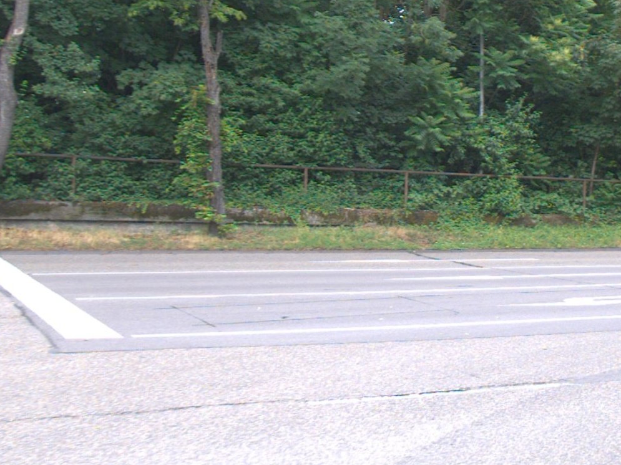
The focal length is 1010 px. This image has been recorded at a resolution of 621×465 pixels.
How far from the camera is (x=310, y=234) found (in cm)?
2107

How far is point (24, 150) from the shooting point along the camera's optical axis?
20.6 metres

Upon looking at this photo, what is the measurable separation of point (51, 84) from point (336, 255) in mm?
8259

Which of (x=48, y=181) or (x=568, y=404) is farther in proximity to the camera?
(x=48, y=181)

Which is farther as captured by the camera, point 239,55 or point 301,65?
point 301,65

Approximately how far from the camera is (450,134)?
78.1ft

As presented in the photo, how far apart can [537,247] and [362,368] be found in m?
14.7

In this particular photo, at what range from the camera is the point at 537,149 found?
26.9 metres

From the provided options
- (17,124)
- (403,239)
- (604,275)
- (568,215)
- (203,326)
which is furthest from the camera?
(568,215)

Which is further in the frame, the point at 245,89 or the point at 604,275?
the point at 245,89

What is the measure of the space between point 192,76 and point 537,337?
517 inches

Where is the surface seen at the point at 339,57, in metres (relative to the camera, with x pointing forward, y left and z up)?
(22.47, -0.66, 3.74)

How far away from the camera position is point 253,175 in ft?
73.5

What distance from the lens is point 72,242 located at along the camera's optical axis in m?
19.2

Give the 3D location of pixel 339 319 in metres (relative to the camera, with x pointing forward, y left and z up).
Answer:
(11.12, -0.33, -0.91)

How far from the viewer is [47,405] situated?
6831mm

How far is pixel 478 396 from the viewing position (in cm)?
728

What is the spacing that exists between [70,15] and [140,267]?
649 centimetres

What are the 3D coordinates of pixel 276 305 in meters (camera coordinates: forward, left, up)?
(12.26, 0.41, -0.83)

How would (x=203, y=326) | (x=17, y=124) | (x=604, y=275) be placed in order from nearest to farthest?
(x=203, y=326)
(x=604, y=275)
(x=17, y=124)

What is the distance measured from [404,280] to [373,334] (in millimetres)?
5575

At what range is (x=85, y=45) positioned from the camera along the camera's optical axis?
2161 centimetres

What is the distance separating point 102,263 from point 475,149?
1055cm
